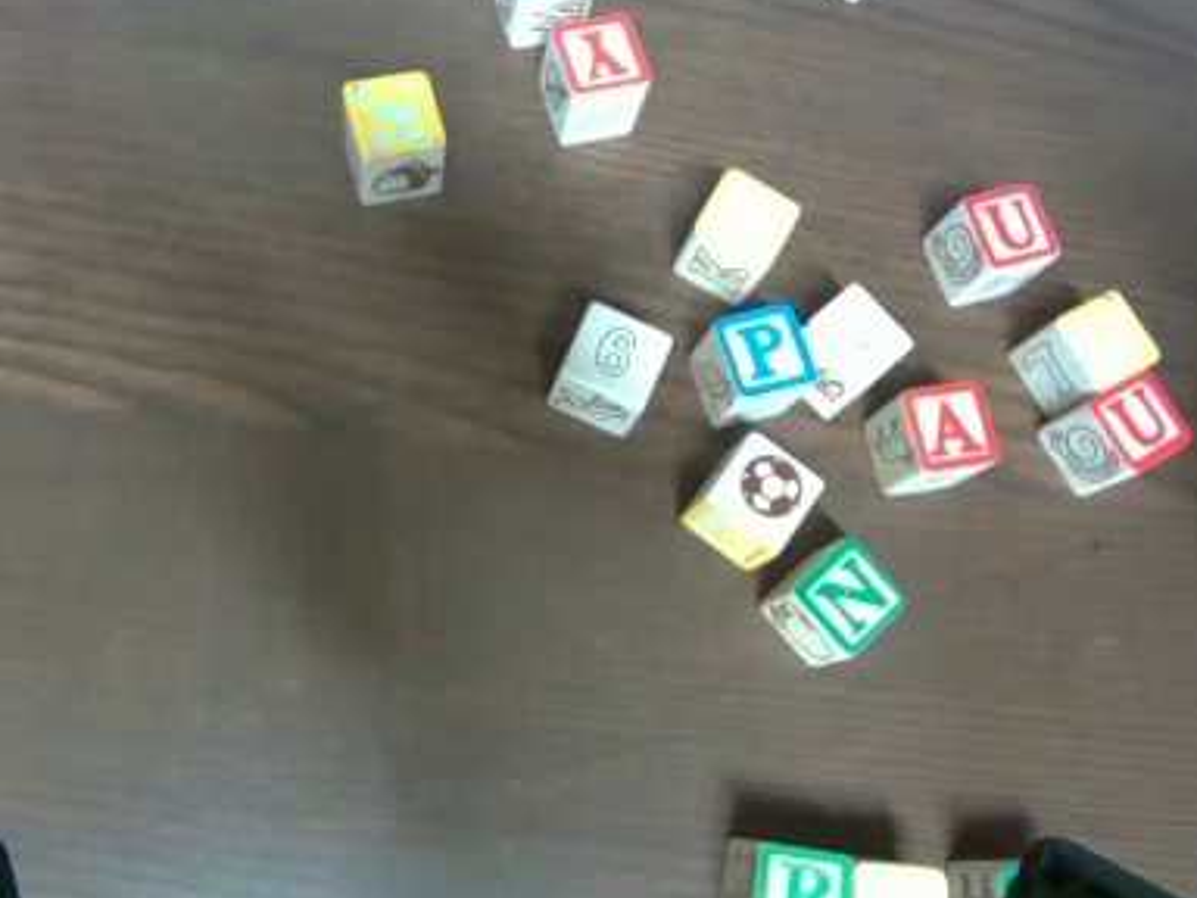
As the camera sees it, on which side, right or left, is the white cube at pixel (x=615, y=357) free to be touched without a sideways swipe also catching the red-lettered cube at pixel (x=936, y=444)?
left

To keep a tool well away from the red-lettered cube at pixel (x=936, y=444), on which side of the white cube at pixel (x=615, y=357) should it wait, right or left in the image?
left

